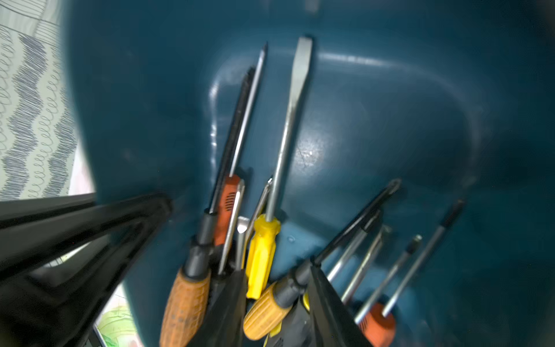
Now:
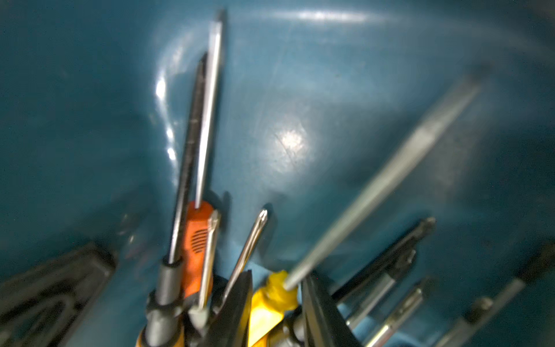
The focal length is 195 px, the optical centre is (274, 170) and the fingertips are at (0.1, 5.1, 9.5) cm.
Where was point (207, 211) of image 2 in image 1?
[237, 180]
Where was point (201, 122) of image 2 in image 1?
[244, 113]
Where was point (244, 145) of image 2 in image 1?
[267, 135]
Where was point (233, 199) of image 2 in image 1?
[254, 173]
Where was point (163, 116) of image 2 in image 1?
[212, 113]
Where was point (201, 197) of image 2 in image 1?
[234, 169]
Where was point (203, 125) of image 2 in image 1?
[245, 115]
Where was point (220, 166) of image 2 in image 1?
[248, 149]
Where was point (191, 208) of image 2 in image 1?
[227, 175]
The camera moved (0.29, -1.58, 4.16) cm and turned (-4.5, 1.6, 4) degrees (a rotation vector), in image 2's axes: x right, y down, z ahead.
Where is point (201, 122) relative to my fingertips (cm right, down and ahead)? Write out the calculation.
Same point in image 1: (244, 113)
Lens distortion: small
Corrected for the turn = (244, 113) rotated by (4.5, -1.6, -4) degrees = (233, 98)
Parallax in x = 233 - 201 = 32 px
Pixels from centre = 233 - 274 = -41 px
Depth = (focal length * move right - pixels from centre * move ahead) / parallax = (195 * 0.29 - (-41) * 4.16) / 32 = (56.55 - (-170.56)) / 32 = 227.11 / 32 = 7.1 cm
Right of the camera = (x - centre x) * depth / focal length = (201 - 274) * 7.1 / 195 = -2.7 cm
Down from the camera = (y - centre y) * depth / focal length = (122 - 170) * 7.1 / 195 = -1.7 cm
Offset = (right, down, depth) - fingertips = (-2.7, -1.7, 7.1) - (0.1, 5.1, 9.5) = (-2.8, -6.8, -2.4) cm
Between the fingers? no
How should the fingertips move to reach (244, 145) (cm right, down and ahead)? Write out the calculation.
Same point in image 1: (267, 135)
Lens distortion: small, but non-square pixels can throw off triangulation
Estimated depth: about 8.1 cm
Right of the camera = (x - centre x) * depth / focal length = (244 - 274) * 8.1 / 195 = -1.2 cm
Down from the camera = (y - centre y) * depth / focal length = (145 - 170) * 8.1 / 195 = -1.0 cm
Offset = (right, down, depth) - fingertips = (-1.2, -1.0, 8.1) - (0.1, 5.1, 9.5) = (-1.3, -6.1, -1.4) cm
Between the fingers? no
